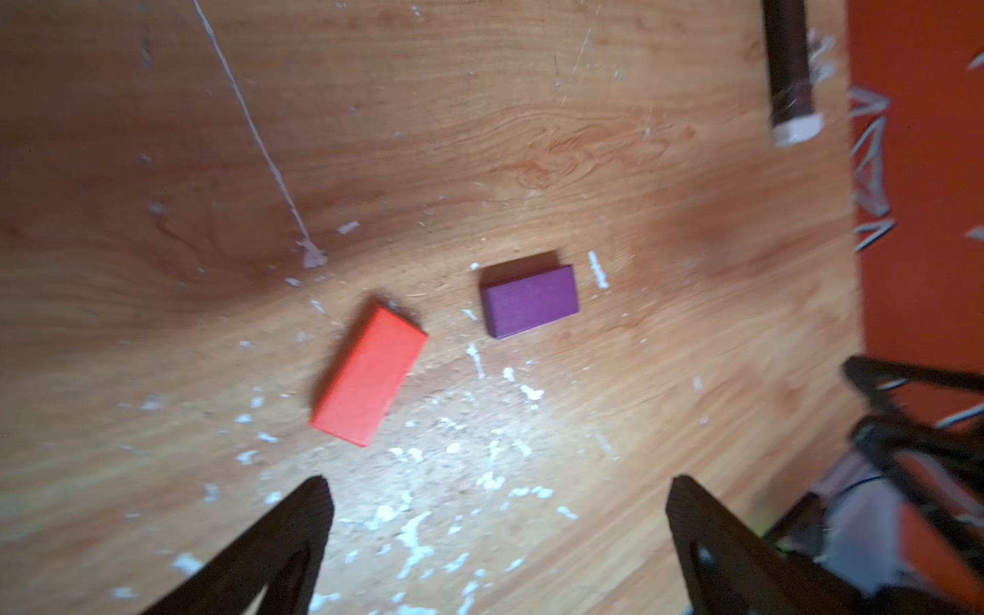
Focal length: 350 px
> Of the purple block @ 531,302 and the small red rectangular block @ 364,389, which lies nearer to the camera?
The small red rectangular block.
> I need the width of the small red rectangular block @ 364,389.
2.9 cm.
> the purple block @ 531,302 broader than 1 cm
Yes.
